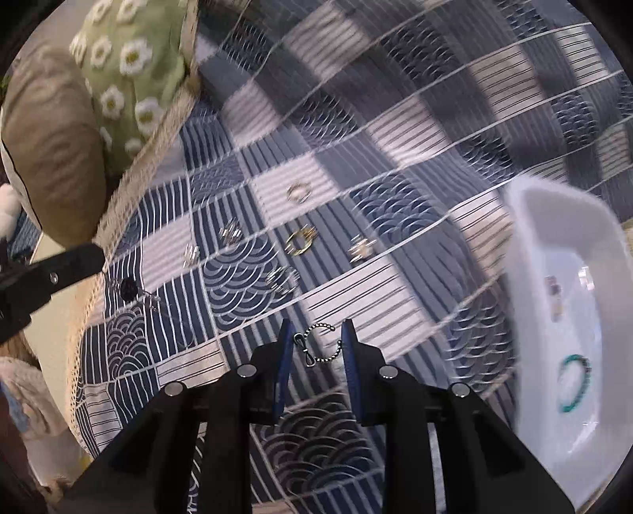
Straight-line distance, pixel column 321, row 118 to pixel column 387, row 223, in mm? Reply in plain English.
Approximately 168 millimetres.
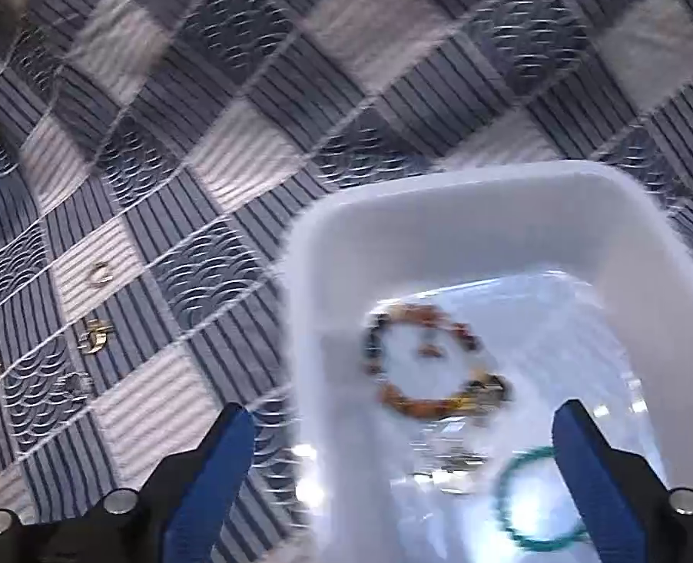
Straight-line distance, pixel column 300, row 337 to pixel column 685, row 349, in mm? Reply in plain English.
Approximately 199 millimetres.
